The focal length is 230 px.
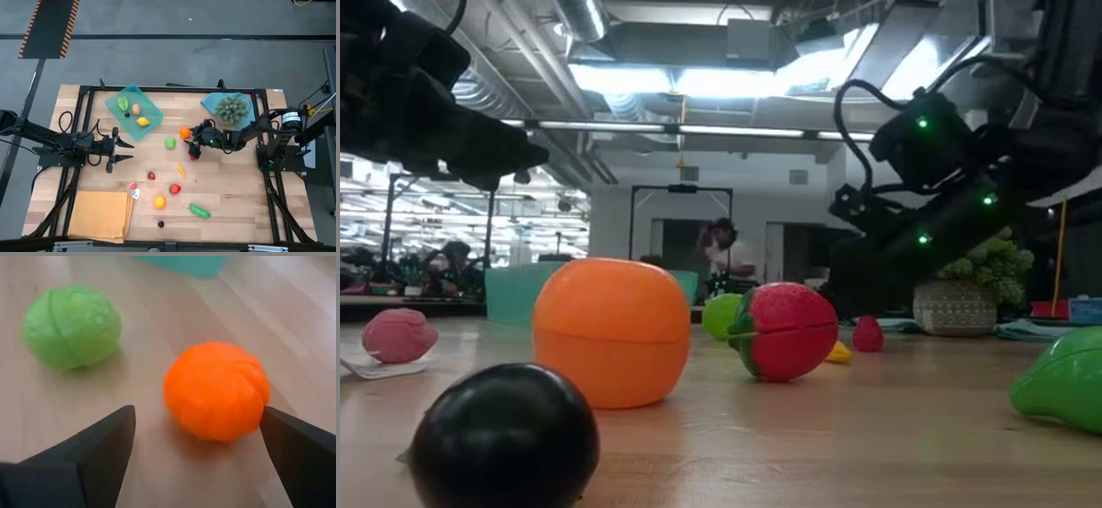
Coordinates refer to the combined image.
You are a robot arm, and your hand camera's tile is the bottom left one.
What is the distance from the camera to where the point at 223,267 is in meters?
0.24

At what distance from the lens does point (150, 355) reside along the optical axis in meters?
0.16

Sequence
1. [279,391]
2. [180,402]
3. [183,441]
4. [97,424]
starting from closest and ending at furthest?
[97,424]
[180,402]
[183,441]
[279,391]

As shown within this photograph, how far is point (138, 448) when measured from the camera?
12.0 cm

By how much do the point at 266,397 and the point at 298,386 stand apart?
0.06 m

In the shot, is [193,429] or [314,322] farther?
[314,322]

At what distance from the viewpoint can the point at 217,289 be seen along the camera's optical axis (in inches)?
8.23

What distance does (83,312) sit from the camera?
12.4 centimetres

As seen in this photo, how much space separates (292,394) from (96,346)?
0.12m

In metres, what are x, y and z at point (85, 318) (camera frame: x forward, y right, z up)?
(0.124, -0.044, 0.034)

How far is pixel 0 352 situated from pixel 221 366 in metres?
0.15

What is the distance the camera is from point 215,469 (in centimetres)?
11.3

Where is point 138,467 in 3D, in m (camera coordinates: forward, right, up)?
(0.114, -0.015, -0.042)

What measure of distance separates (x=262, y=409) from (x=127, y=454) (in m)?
0.06

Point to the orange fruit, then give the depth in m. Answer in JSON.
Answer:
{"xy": [216, 390], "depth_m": 0.097}

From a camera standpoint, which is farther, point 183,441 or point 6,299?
point 6,299

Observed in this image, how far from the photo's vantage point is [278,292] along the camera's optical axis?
21.4 cm

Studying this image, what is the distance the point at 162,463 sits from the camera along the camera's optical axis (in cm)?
11.5
